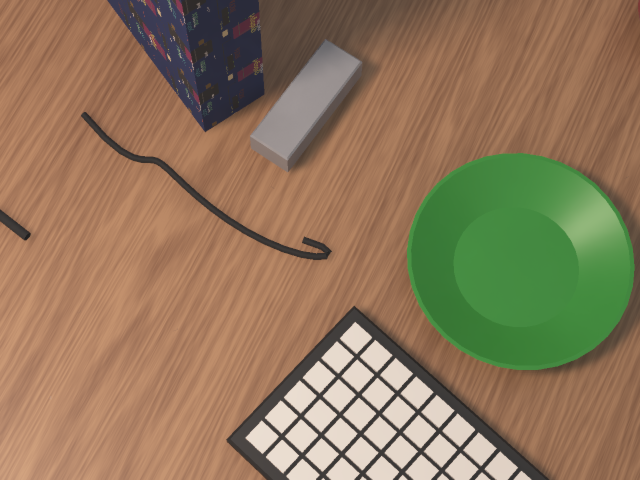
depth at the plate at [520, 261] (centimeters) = 90
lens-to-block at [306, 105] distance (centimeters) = 91
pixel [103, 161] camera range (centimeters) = 92
